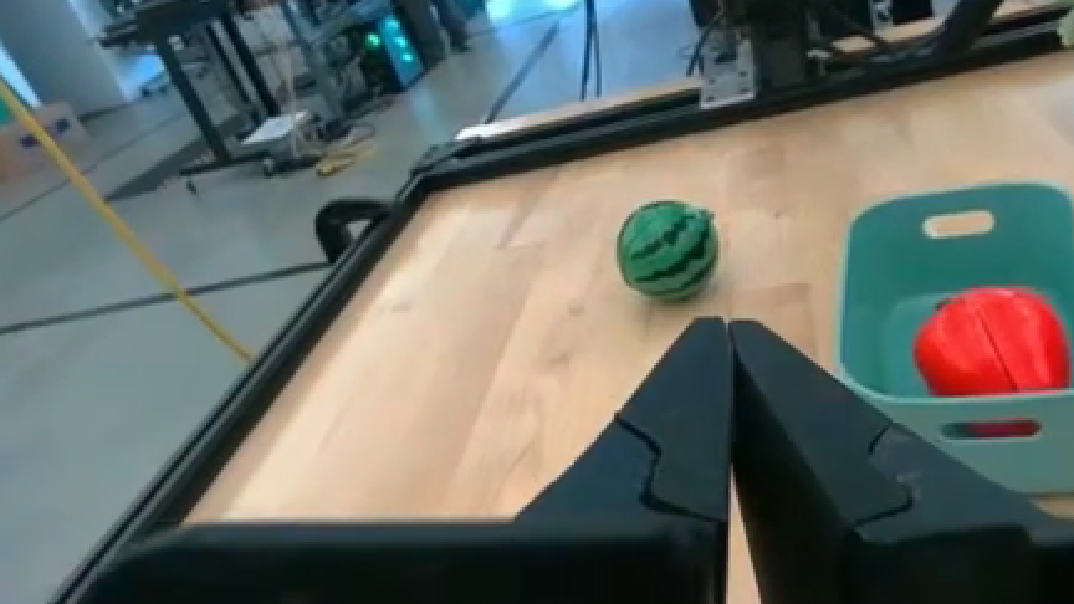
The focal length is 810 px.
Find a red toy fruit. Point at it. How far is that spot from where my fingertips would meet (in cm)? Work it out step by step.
Where the fingertips would meet: at (734, 362), depth ≈ 11.0 cm
Red toy fruit: at (993, 341), depth ≈ 30.9 cm
Ahead = object depth - fingertip depth = 30.9 - 11.0 = 19.9 cm
Right of the fingertips ≈ 11.8 cm
Down from the fingertips ≈ 2.7 cm
Total distance = sqrt(ahead^2 + right^2 + down^2) = sqrt(19.9^2 + 11.8^2 + 2.7^2) = 23.3 cm
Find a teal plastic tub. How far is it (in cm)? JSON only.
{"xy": [943, 242], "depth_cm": 41.4}
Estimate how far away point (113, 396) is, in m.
2.451
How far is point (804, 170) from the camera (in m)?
0.605
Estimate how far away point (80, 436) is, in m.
2.296
